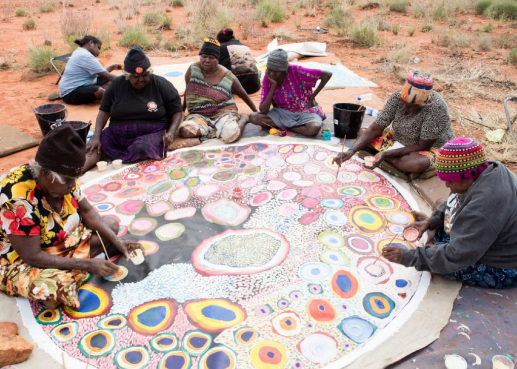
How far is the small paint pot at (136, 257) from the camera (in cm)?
257.6
